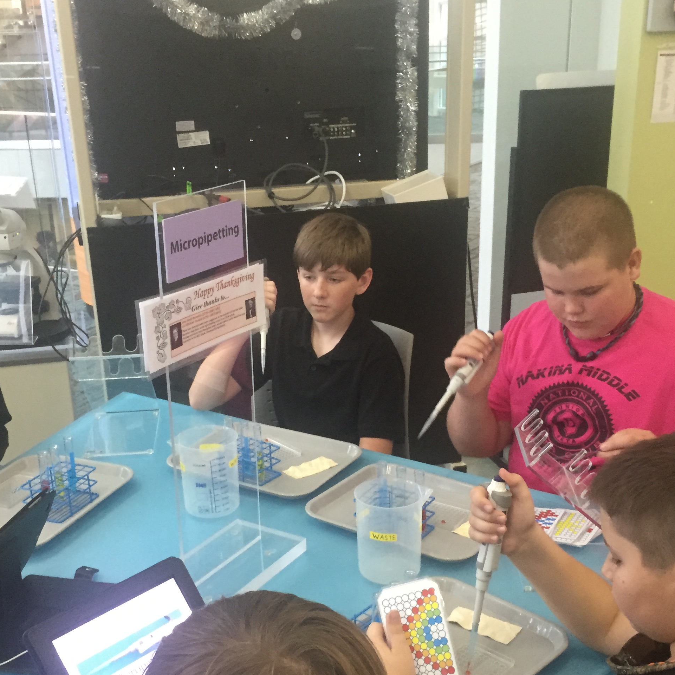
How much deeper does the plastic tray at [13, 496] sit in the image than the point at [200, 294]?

0.35 metres.

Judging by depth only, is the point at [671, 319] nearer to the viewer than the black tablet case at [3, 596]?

No.

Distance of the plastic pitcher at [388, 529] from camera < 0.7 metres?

No.

